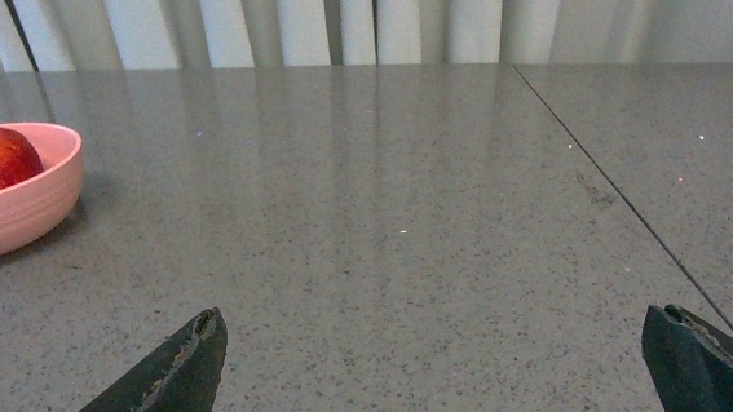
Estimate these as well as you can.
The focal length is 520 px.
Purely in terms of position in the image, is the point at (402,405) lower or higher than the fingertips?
Lower.
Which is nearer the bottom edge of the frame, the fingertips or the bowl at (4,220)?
The fingertips.
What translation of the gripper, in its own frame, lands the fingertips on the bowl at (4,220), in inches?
Left by 8.8 inches, then down by 3.3 inches, then forward by 6.8 inches.
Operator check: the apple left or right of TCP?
Left.
